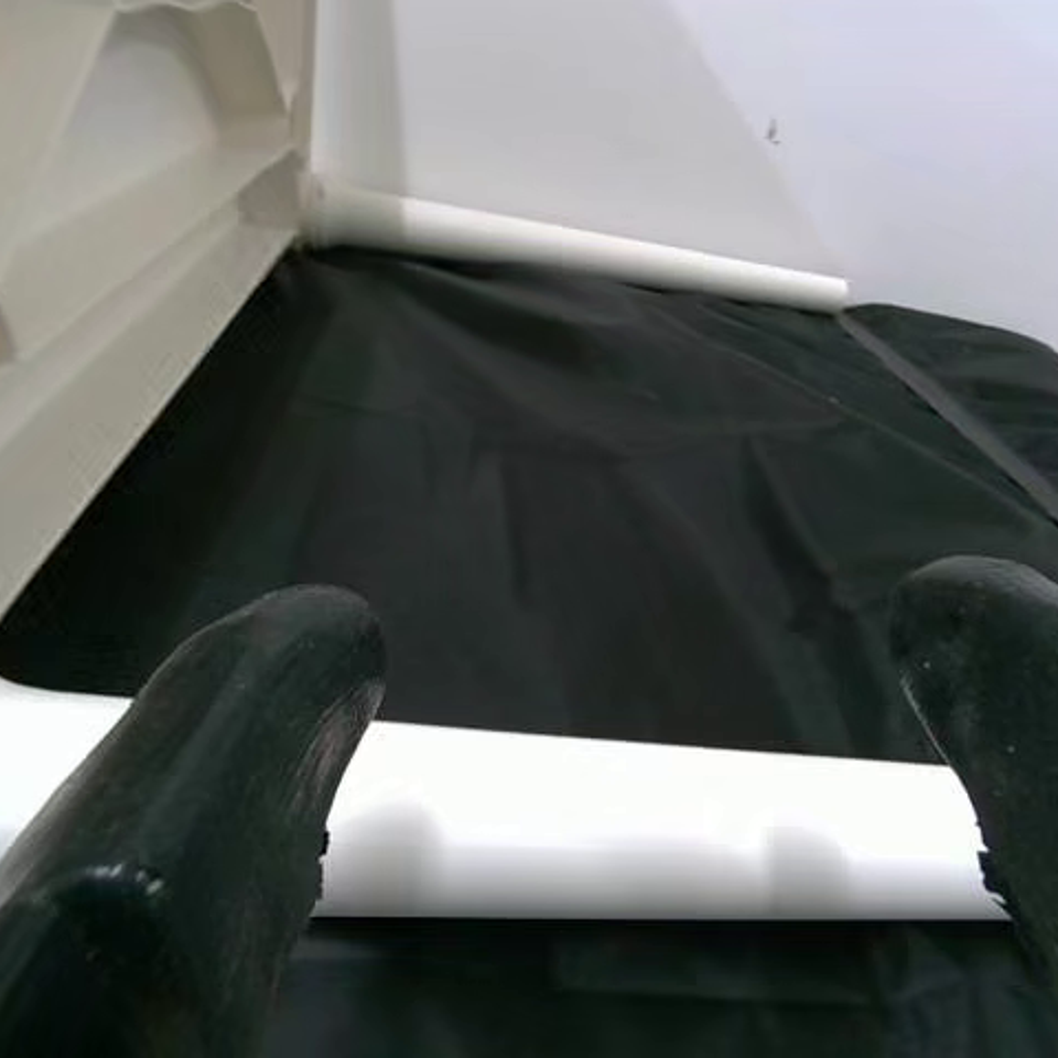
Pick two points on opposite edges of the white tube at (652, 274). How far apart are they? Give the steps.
Real size ≈ 37.0 cm
Edge pixels: (307, 208), (839, 310)
Size in pixels = √((839 - 307)² + (310 - 208)²) = 542 px
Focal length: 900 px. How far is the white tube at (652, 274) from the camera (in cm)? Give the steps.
Depth = focal length × real size / size in pixels = 900 × 37.0 / 542 = 61.4 cm
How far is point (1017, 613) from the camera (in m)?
0.080
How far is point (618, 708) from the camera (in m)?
0.213
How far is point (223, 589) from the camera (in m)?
0.230
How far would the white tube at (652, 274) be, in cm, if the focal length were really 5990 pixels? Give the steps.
Depth = focal length × real size / size in pixels = 5990 × 37.0 / 542 = 408.9 cm
